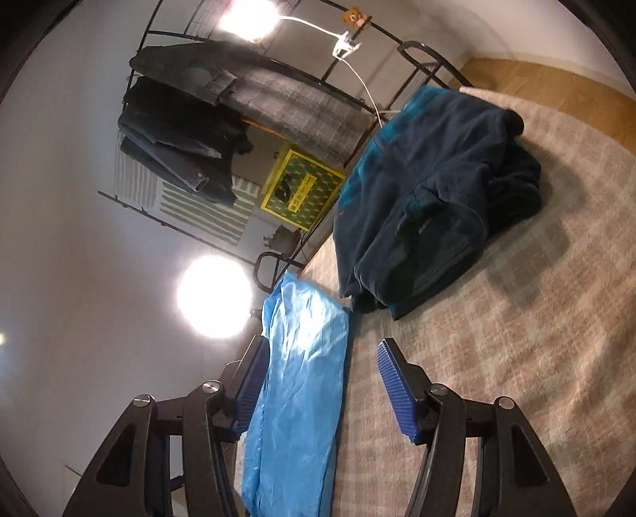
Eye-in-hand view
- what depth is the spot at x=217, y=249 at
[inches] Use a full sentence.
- From where the picture was taken, the spot at x=217, y=249 is about 55.9 inches away.
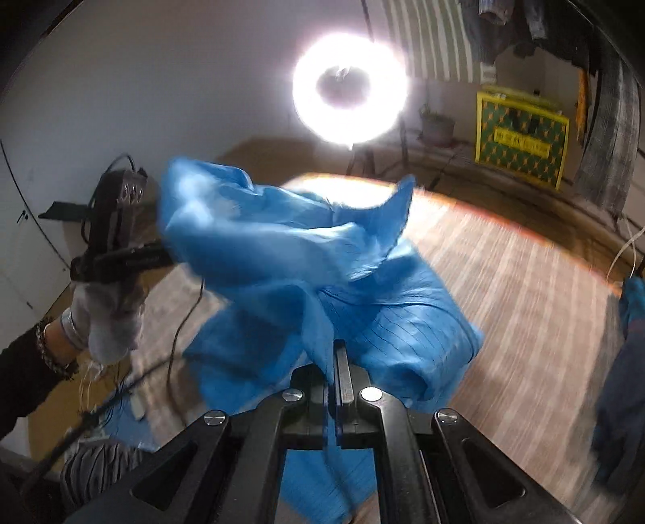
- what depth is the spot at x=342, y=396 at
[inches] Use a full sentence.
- From where the picture was taken, the spot at x=342, y=396 is about 3.1 inches away.
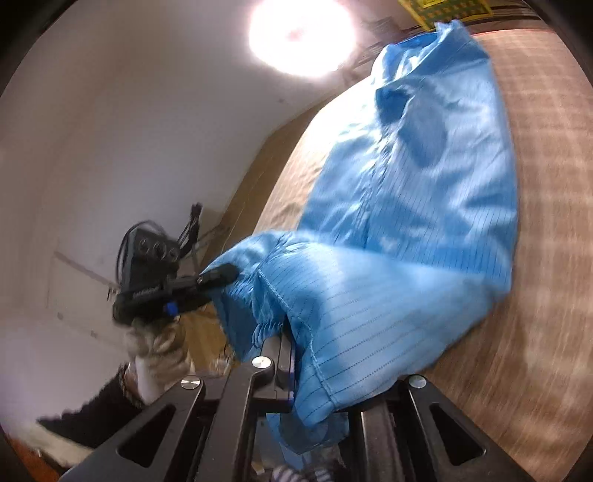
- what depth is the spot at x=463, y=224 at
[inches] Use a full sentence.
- From where the picture was taken, the spot at x=463, y=224 is about 5.8 inches away.
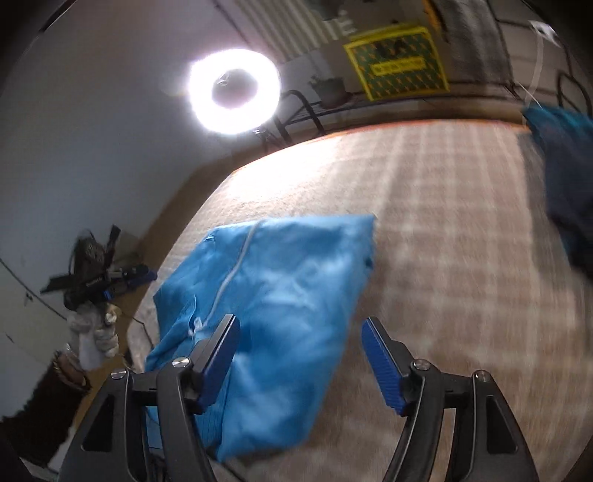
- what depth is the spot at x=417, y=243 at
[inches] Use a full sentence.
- From where the picture was taken, the spot at x=417, y=243 is about 8.0 inches away.
